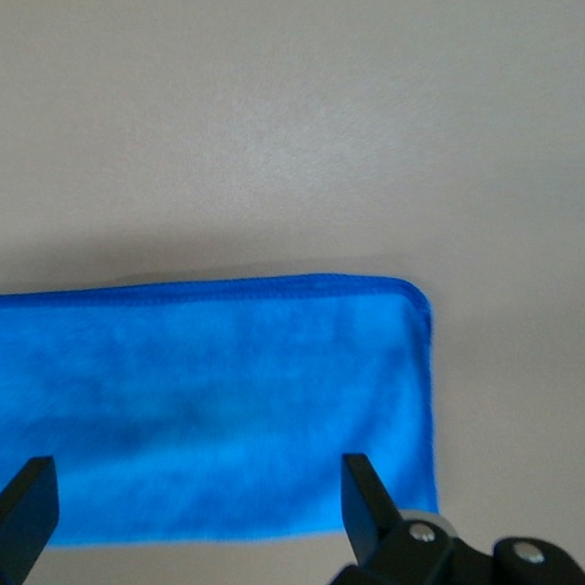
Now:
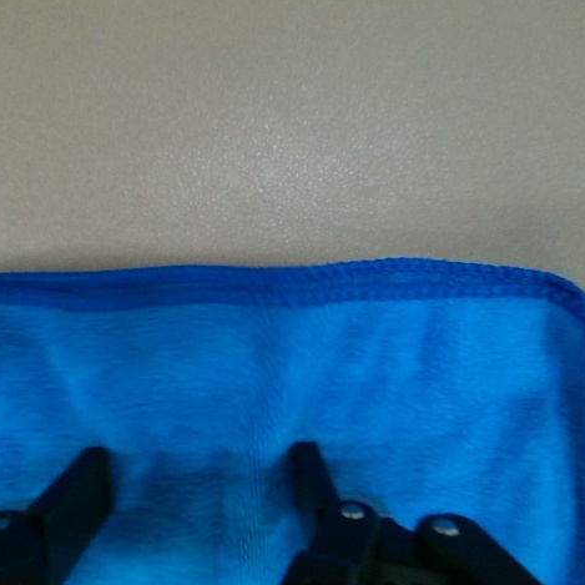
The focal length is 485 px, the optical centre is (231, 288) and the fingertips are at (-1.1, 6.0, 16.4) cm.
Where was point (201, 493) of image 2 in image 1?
[206, 404]
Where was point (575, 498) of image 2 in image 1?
[422, 402]
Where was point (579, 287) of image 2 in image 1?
[418, 287]
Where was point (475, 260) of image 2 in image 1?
[363, 272]
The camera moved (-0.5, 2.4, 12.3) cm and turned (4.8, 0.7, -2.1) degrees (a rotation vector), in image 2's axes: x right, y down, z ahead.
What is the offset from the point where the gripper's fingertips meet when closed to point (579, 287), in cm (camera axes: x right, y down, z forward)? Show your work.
Same point in image 1: (418, 287)
Lens distortion: small
Corrected for the turn = (418, 287) rotated by (-4.8, -0.7, 2.1) degrees = (411, 334)
Shift in x = 411 - 579 = -168 px
Pixels from centre = 411 - 231 = 180 px
Depth = (focal length × move right - pixels from centre × move ahead) / shift = (485 × (-0.5) - 180 × 12.3) / (-168) = (-242.5 - 2214) / (-168) = -2456.5 / (-168) = 14.6 cm
Right of the camera = (x - centre x) × depth / focal length = (579 - 231) × 14.6 / 485 = 10.5 cm
Down from the camera = (y - centre y) × depth / focal length = (287 - 288) × 14.6 / 485 = 0.0 cm
From the fingertips = (right, down, depth) - fingertips = (10.5, 0.0, 14.6) - (-1.1, 6.0, 16.4) = (11.6, -6.0, -1.8) cm
Between the fingers? no
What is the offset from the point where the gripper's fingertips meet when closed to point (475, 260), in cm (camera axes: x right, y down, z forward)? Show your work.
Same point in image 1: (363, 272)
Lens distortion: small
Corrected for the turn = (363, 272) rotated by (-4.8, -0.7, 2.1) degrees = (357, 317)
Shift in x = 357 - 475 = -118 px
Pixels from centre = 357 - 231 = 126 px
Depth = (focal length × move right - pixels from centre × move ahead) / shift = (485 × (-0.5) - 126 × 12.3) / (-118) = (-242.5 - 1549.8) / (-118) = -1792.3 / (-118) = 15.2 cm
Right of the camera = (x - centre x) × depth / focal length = (475 - 231) × 15.2 / 485 = 7.6 cm
Down from the camera = (y - centre y) × depth / focal length = (260 - 288) × 15.2 / 485 = -0.9 cm
From the fingertips = (right, down, depth) - fingertips = (7.6, -0.9, 15.2) - (-1.1, 6.0, 16.4) = (8.7, -6.9, -1.2) cm
Between the fingers? no
